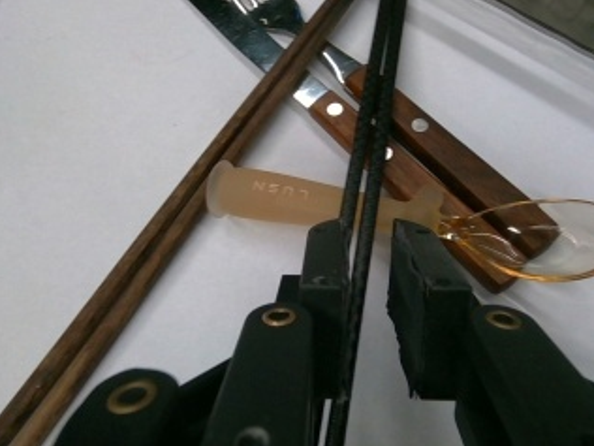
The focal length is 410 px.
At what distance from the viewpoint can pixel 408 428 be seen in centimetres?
12.2

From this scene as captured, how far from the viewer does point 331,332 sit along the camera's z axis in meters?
0.073

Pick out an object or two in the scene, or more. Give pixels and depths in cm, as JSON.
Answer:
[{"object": "amber plastic spoon", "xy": [288, 196], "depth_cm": 13.7}]

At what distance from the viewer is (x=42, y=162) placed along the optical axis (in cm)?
18.0

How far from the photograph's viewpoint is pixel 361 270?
118mm

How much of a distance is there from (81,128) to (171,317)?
9.6 cm

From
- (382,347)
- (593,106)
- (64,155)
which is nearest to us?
(382,347)

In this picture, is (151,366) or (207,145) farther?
(207,145)

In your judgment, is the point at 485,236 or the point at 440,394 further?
the point at 485,236

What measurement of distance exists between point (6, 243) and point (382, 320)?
14.9cm

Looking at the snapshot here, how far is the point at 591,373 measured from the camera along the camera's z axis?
122mm

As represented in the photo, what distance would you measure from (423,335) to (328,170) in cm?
9.9

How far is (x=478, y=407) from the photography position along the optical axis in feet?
0.204

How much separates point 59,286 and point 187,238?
0.165 ft

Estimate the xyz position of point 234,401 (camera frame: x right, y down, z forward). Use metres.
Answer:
(-0.008, 0.022, 0.052)

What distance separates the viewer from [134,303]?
0.150 m

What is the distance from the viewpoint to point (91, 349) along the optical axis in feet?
0.478

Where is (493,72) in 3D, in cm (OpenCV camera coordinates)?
(8.2, -6.3, 16.4)
